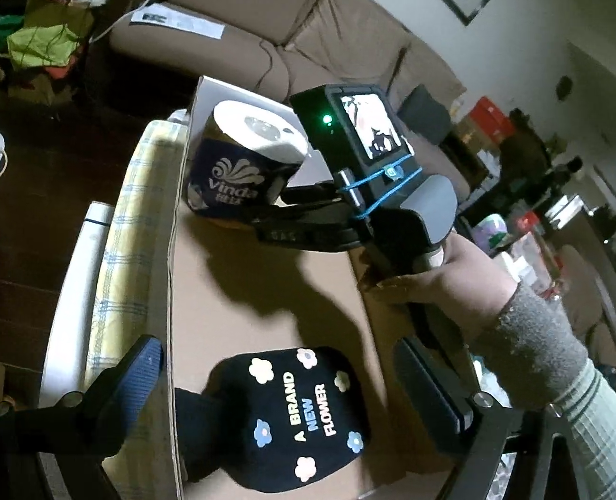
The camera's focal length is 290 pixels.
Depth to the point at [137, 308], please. 193 mm
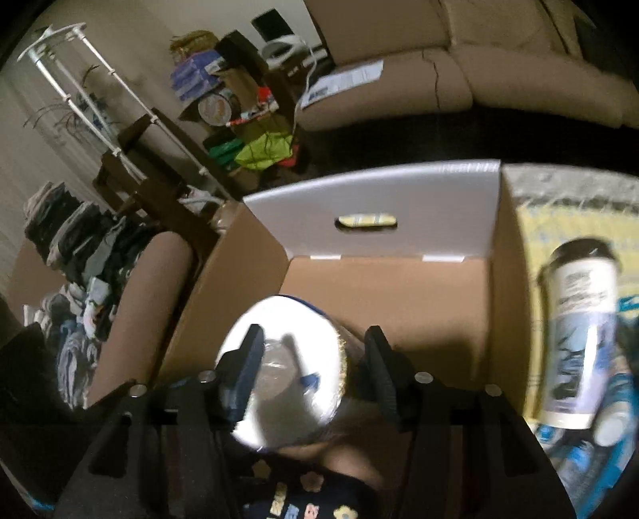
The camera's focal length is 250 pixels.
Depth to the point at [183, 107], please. 1201 mm
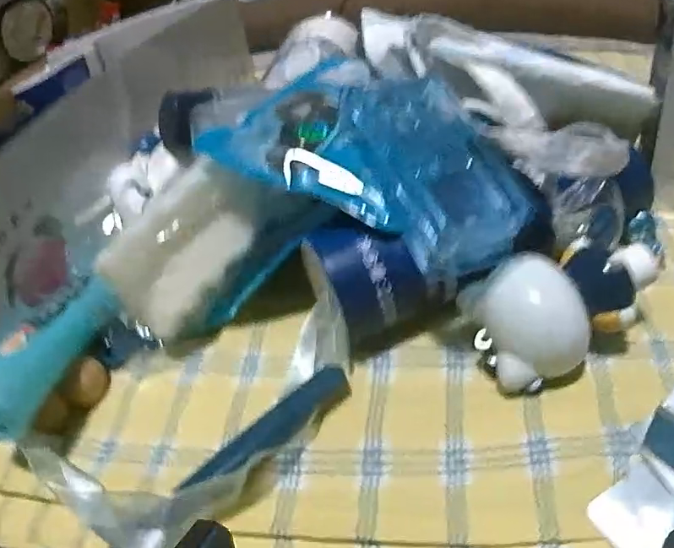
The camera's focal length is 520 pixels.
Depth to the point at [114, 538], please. 151 mm
